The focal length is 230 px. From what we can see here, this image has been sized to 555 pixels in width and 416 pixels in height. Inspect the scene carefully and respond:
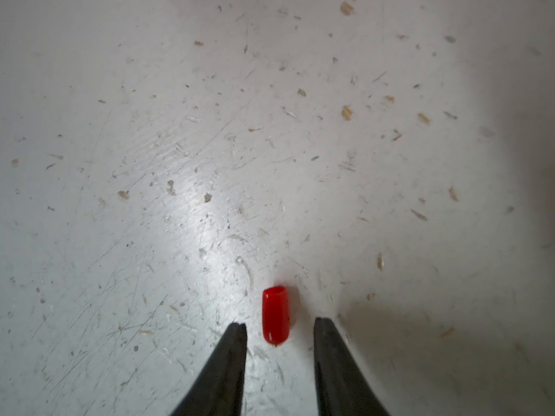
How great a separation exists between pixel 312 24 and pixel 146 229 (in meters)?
0.128

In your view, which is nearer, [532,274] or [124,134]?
[532,274]

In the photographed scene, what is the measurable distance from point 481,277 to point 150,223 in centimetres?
15.8

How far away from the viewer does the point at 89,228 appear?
135 millimetres

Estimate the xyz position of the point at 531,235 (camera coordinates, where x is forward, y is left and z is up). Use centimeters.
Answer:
(9.5, -10.1, -1.0)

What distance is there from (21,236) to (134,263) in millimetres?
85

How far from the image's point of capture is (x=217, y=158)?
118mm

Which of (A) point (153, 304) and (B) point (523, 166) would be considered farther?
(A) point (153, 304)

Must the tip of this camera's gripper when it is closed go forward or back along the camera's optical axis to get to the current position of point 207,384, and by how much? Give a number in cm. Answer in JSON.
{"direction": "back", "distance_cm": 2.8}

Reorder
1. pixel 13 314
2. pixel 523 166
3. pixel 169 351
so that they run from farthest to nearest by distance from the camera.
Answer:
1. pixel 13 314
2. pixel 169 351
3. pixel 523 166

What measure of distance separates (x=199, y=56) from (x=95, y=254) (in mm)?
120

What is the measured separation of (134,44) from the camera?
126 mm

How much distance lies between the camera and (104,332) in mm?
135

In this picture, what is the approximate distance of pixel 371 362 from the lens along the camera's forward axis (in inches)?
4.23

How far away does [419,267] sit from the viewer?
0.102m

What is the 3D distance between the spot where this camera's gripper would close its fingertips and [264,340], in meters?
0.025

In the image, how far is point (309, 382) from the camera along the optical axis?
0.371ft

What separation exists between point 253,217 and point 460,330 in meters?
0.100

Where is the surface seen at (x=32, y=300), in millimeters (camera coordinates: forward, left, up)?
(145, 155, -55)

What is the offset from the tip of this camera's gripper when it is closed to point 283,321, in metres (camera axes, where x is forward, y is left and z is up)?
(0.010, -0.004, 0.002)

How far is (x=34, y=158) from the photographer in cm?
14.2

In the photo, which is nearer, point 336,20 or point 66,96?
point 336,20

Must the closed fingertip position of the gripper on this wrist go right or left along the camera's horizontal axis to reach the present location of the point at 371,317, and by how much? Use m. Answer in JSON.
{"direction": "right", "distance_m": 0.044}

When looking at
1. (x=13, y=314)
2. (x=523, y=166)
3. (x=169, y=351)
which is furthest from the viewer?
(x=13, y=314)

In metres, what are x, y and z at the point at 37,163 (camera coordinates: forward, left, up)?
(0.141, 0.149, 0.026)

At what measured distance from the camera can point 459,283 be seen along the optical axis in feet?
0.328
